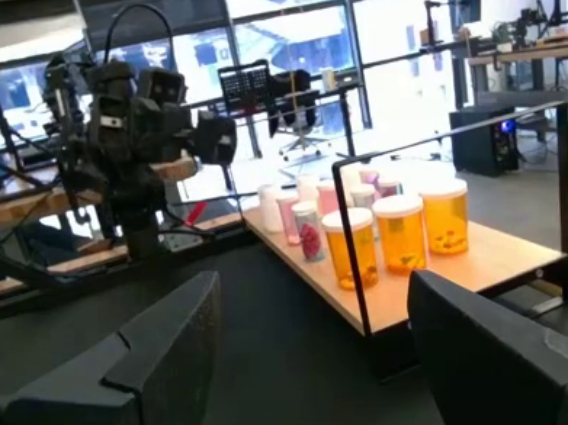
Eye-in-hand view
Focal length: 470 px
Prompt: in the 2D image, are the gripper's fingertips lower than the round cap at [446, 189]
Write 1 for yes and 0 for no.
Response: 1

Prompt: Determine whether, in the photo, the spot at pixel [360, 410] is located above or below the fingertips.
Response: Below

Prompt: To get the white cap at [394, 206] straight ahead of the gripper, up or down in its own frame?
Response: Down

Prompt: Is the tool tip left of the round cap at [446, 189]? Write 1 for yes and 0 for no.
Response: 1

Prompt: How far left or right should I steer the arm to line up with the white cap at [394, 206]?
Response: Right by 9.2 cm

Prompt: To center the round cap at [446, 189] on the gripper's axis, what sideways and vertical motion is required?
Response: Right by 14.4 cm, down by 7.7 cm

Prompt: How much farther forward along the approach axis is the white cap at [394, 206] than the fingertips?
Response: 31.1 cm

